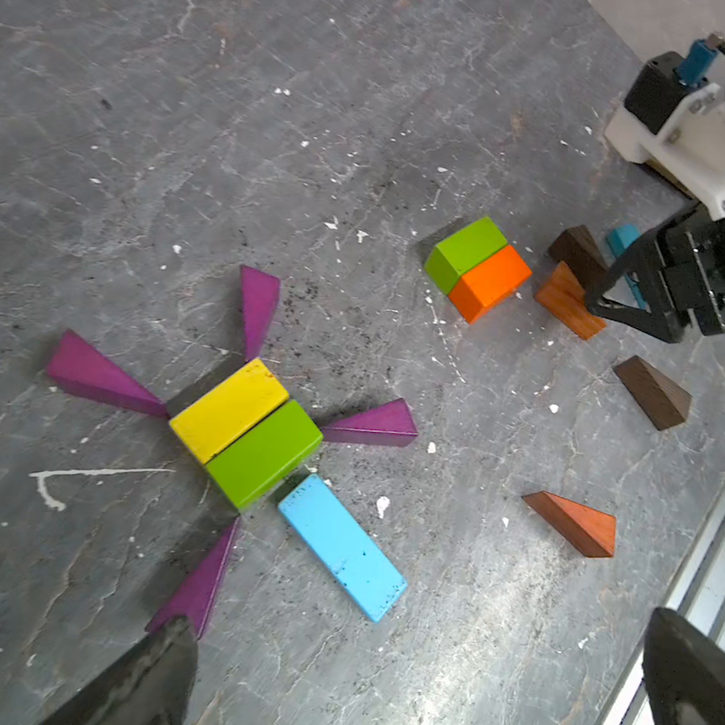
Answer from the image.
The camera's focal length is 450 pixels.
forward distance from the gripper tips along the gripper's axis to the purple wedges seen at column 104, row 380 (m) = 0.156
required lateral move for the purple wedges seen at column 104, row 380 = left
